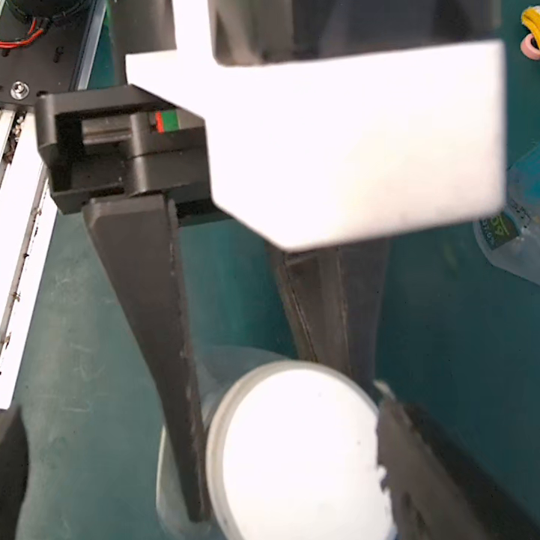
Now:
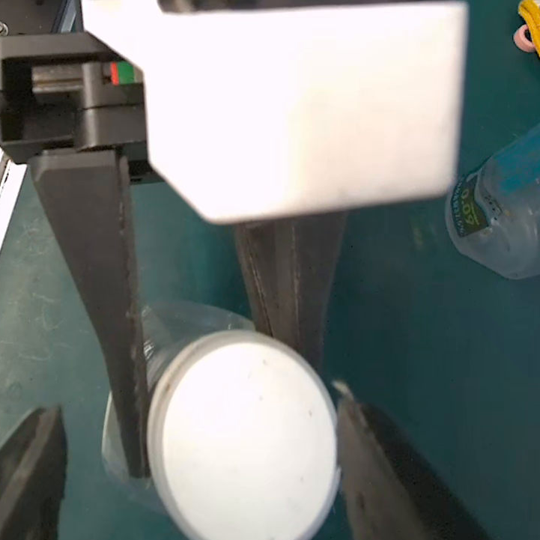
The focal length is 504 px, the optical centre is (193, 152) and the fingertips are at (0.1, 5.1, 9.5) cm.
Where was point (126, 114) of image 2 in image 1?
[173, 159]
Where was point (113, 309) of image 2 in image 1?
[167, 350]
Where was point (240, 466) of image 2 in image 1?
[298, 494]
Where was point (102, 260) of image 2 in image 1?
[155, 301]
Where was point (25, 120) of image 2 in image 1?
[72, 171]
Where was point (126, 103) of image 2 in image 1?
[173, 149]
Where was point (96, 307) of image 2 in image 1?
[150, 348]
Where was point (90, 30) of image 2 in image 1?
[135, 83]
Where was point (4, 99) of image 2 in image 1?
[57, 152]
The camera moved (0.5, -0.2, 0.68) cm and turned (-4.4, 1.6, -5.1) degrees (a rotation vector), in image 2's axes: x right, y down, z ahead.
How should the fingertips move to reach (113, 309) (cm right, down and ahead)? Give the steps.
Match in image 1: (167, 350)
Lens distortion: small
With the camera's turn undone = (167, 350) rotated by (4.4, -1.6, 5.1) degrees = (138, 303)
Parallax in x = 138 - 113 = 25 px
Pixels from centre = 138 - 193 = -55 px
Depth = (focal length * move right - pixels from centre * move ahead) / parallax = (504 * 0.5 - (-55) * 0.68) / 25 = (252 - (-37.4)) / 25 = 289.4 / 25 = 11.6 cm
Right of the camera: about -1.8 cm
Down from the camera: about 3.4 cm
From the fingertips = (right, down, depth) - fingertips = (-1.8, 3.4, 11.6) - (0.1, 5.1, 9.5) = (-1.9, -1.7, 2.1) cm
Would closing now pinch that exact spot? no
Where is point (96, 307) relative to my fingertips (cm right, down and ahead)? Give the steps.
Match in image 1: (150, 348)
Lens distortion: small
With the camera's turn undone = (150, 348) rotated by (4.4, -1.6, 5.1) degrees = (122, 300)
Parallax in x = 122 - 96 = 26 px
Pixels from centre = 122 - 193 = -71 px
Depth = (focal length * move right - pixels from centre * move ahead) / parallax = (504 * 0.5 - (-71) * 0.68) / 26 = (252 - (-48.28)) / 26 = 300.28 / 26 = 11.5 cm
Right of the camera: about -2.2 cm
Down from the camera: about 3.3 cm
From the fingertips = (right, down, depth) - fingertips = (-2.2, 3.3, 11.5) - (0.1, 5.1, 9.5) = (-2.3, -1.8, 2.0) cm
Would closing now pinch that exact spot? no
